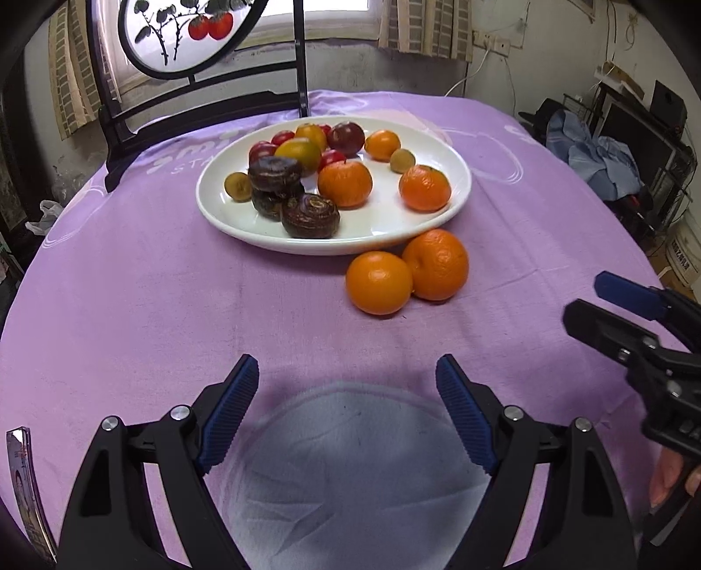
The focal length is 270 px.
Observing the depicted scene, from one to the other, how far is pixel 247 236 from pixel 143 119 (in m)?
1.138

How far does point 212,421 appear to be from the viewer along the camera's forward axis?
0.230ft

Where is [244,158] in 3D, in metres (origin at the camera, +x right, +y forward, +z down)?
(-0.113, 0.260, -0.144)

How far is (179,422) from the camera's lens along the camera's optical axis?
0.215ft

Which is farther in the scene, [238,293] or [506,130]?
[506,130]

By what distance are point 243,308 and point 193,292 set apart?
46mm

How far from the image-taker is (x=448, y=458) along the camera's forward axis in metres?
0.114

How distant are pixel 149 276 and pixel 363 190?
193mm

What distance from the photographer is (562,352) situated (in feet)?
0.476

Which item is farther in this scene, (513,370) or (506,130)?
(506,130)

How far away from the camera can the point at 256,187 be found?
17.8 cm

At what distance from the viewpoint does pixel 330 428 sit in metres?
0.126

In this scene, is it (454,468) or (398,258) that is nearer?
(454,468)

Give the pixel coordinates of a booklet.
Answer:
(23, 481)

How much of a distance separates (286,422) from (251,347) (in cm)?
5.0

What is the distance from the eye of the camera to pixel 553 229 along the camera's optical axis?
0.216 meters

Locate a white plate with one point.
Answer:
(455, 197)

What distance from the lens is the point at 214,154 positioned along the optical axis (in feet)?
0.963

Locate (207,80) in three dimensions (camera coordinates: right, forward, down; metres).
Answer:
(-0.208, 0.271, -0.310)
